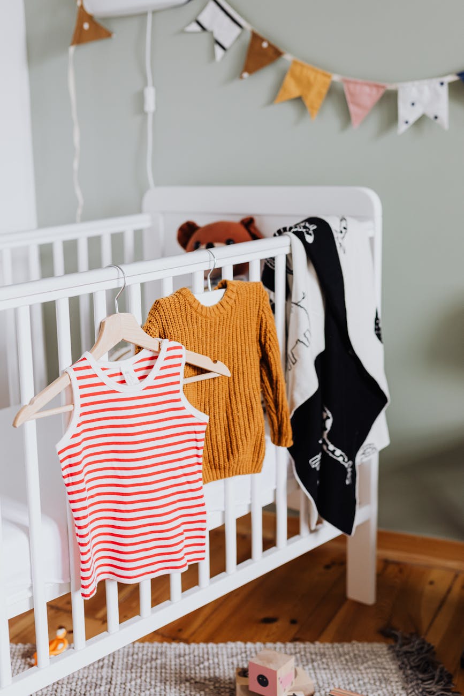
<question>Which object, the white electrical cord at 149,99 or the white blanket with black print, has more distance to the camera?</question>
<answer>white electrical cord</answer>
<question>Find the distance between the brown teddy bear and the camera. Answer in meters. Roughly is fine. Just the number.</question>
<answer>2.6</answer>
<question>Calculate the distance from the white electrical cord at 149,99 to the wooden hanger at 100,348. Answer in meters. Roughly is fine. Just the number.</question>
<answer>1.1</answer>
<question>Along the viewing direction, how far away is the ribbed knit sleeve at 273,376? Answer in meters. Roughly is fine. Just the number.</question>
<answer>2.2</answer>
